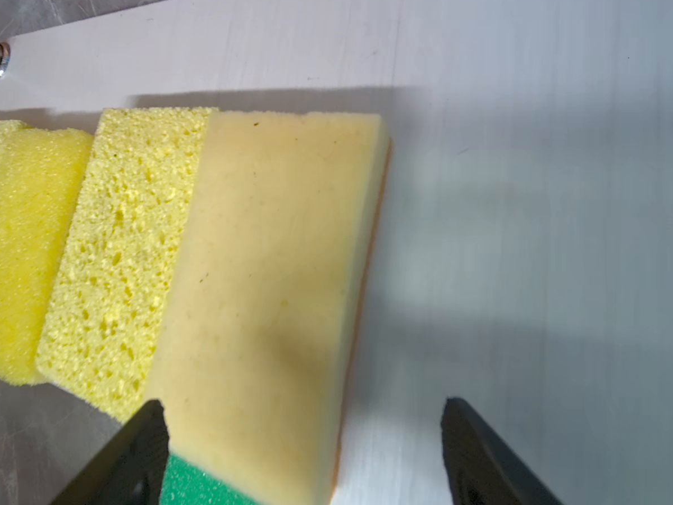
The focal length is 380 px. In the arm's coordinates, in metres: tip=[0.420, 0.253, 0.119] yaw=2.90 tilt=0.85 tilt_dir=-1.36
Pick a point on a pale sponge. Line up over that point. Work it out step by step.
Pale sponge: pixel (246, 380)
Going straight down, the gripper lands at: (321, 407)
Error right in the image ≈ -0.026 m
Error up in the image ≈ 0.005 m
Image right, in the arm's axes = (cos(yaw), sin(yaw)) = (cos(2.90), sin(2.90)) = (-0.971, 0.239)
Image up, in the arm's axes = (-sin(yaw), cos(yaw)) = (-0.239, -0.971)
Move = error right × image right + error up × image up = -0.026 × (-0.971, 0.239) + 0.005 × (-0.239, -0.971) = (0.024, -0.011) m
New position = tip + move = (0.420, 0.253) + (0.024, -0.011) = (0.444, 0.242) m
Length of the move = √(0.024² + (-0.011)²) = 0.026 m
Lined up before moving (within 0.02 m)? 0.026 ≥ 0.02, so no
